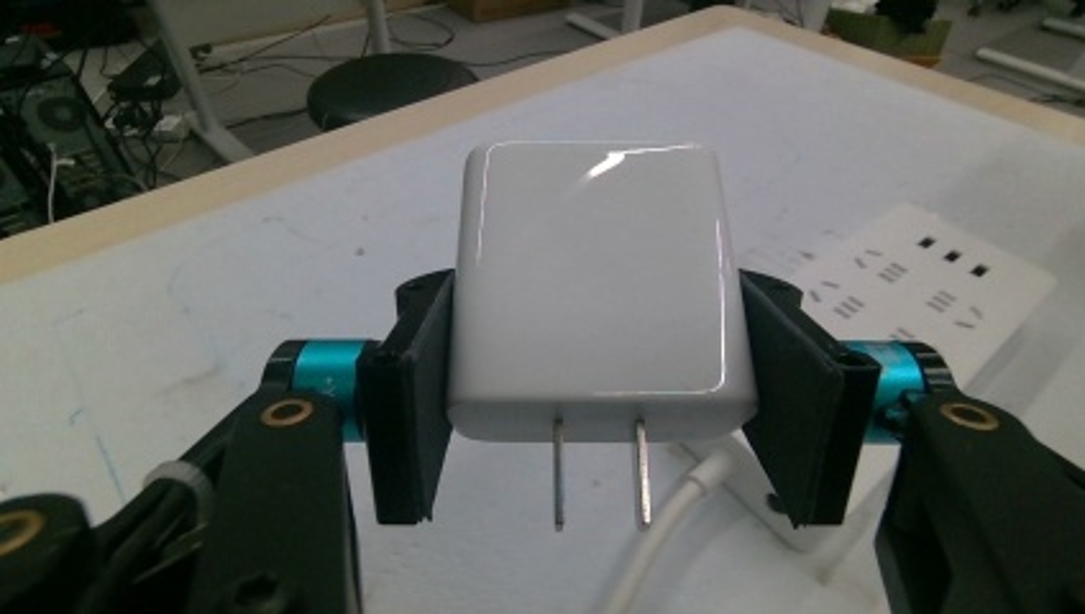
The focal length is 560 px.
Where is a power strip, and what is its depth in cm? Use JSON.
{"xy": [914, 282], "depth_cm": 28.0}
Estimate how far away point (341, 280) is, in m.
0.31
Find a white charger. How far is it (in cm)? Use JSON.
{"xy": [600, 346], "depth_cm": 9.0}
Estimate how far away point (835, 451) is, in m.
0.07
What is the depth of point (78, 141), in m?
1.30
